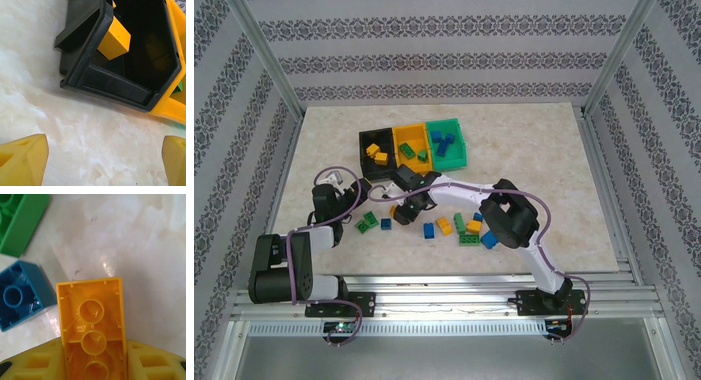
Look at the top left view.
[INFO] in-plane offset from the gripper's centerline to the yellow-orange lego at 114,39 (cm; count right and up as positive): 1, 2
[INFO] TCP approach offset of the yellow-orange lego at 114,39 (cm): 14
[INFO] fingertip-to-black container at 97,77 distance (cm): 7
